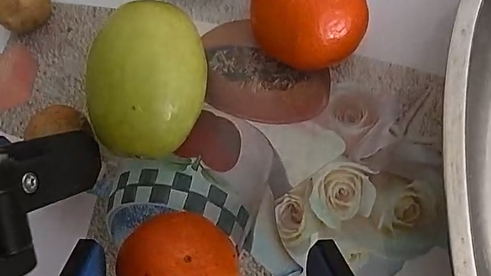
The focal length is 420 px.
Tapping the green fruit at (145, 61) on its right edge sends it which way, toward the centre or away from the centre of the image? away from the centre
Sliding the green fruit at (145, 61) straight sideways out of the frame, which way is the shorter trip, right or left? left
